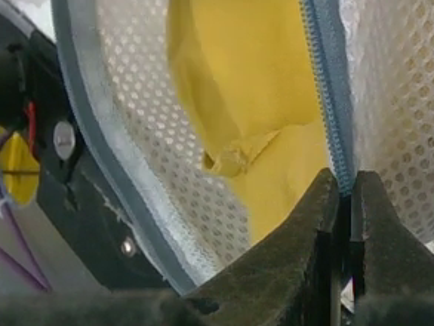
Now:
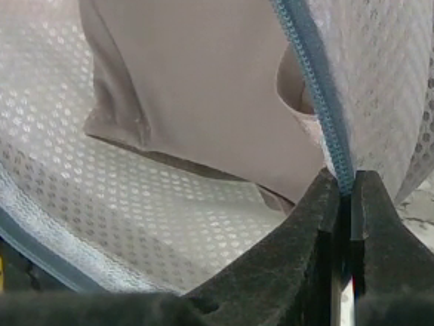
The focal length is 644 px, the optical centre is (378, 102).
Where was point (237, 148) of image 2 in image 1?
hidden
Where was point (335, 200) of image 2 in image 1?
on the gripper
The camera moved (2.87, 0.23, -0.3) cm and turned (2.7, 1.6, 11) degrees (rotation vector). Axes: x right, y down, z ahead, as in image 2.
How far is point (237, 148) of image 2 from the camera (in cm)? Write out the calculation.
Match in image 1: hidden, so can't triangulate
Estimated depth ≈ 21.2 cm
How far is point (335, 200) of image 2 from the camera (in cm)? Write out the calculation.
Match in image 1: it moves with the camera, so can't triangulate
Estimated depth ≈ 12.2 cm
